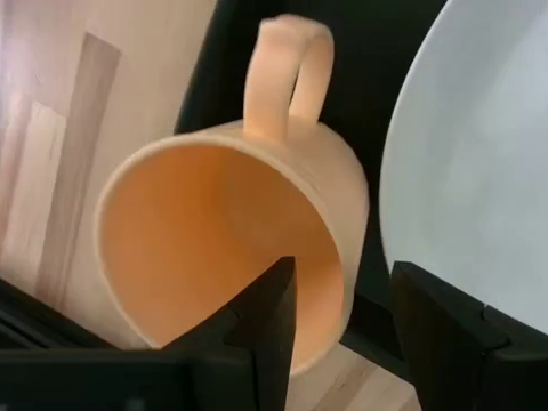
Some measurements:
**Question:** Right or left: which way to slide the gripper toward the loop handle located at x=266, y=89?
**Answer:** left

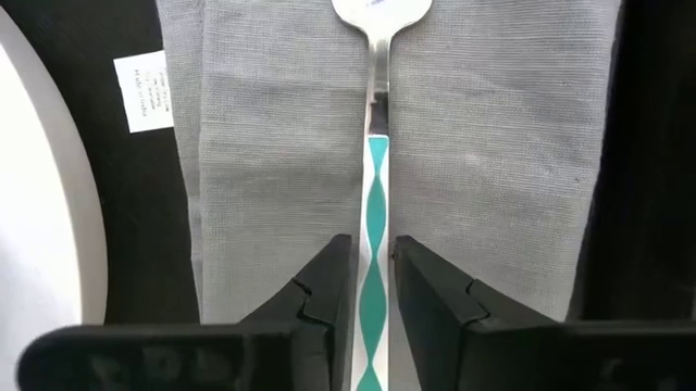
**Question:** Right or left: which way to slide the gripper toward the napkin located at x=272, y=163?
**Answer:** left

